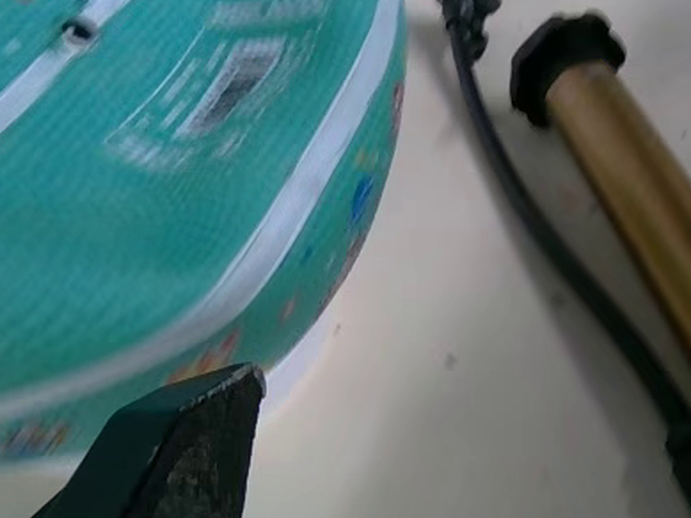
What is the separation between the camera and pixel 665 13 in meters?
0.316

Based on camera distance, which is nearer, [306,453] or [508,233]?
[306,453]

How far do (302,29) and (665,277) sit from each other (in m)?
0.122

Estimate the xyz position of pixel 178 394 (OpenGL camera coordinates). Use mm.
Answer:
(-19, -16, -83)

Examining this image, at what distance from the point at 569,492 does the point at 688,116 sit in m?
0.172

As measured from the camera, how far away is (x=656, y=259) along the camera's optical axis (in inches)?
7.87

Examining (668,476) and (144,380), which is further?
(668,476)

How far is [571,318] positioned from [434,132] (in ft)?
0.310

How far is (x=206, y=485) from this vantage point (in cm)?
7.9

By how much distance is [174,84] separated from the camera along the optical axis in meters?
0.159

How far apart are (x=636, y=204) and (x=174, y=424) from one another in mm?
179

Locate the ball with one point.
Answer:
(95,156)

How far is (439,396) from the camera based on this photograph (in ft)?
0.608

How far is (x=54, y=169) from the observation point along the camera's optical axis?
5.49 inches

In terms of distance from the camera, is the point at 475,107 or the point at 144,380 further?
the point at 475,107

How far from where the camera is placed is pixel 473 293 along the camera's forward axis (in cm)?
20.8

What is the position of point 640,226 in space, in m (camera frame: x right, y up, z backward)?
(0.091, 0.010, -0.208)

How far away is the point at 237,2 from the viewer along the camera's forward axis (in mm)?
172
